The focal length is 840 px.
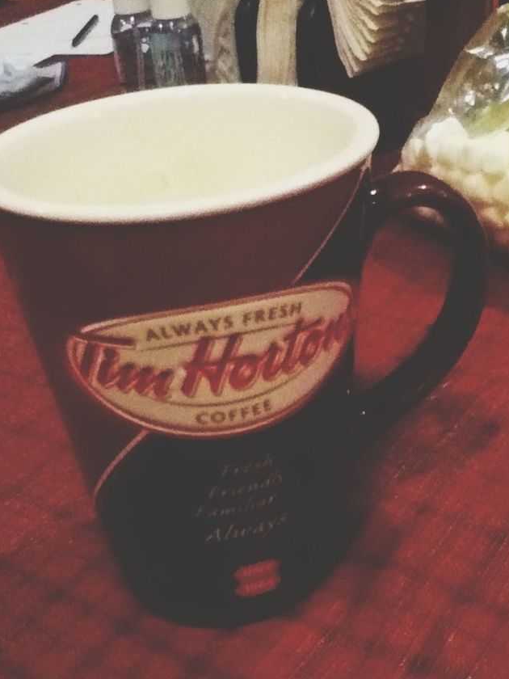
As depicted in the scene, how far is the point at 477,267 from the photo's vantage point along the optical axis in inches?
10.4

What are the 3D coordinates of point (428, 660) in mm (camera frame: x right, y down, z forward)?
(51, 94, 246)

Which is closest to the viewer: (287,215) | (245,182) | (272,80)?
(287,215)

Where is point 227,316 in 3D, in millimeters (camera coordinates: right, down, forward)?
(-7, -6, 210)

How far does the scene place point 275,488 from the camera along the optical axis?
0.25 m

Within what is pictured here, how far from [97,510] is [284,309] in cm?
10

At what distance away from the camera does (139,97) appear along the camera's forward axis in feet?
0.97

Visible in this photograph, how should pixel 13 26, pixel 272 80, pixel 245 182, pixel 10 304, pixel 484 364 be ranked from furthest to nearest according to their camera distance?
pixel 13 26 > pixel 272 80 > pixel 10 304 > pixel 484 364 > pixel 245 182

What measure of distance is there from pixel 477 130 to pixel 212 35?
34 centimetres

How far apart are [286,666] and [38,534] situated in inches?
4.3

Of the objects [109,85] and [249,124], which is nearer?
[249,124]

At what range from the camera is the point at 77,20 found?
1118mm

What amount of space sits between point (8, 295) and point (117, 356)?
27 centimetres

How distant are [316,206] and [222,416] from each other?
0.06 meters

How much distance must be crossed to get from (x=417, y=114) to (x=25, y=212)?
464 mm

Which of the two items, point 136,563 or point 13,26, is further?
point 13,26

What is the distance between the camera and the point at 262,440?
0.78 ft

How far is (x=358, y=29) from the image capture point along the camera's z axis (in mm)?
569

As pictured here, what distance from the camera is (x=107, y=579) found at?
11.2 inches

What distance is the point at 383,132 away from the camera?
63 centimetres

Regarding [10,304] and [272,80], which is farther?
[272,80]

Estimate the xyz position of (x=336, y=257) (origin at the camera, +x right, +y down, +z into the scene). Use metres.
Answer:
(0.02, -0.02, 0.23)

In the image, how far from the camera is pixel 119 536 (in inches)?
10.4
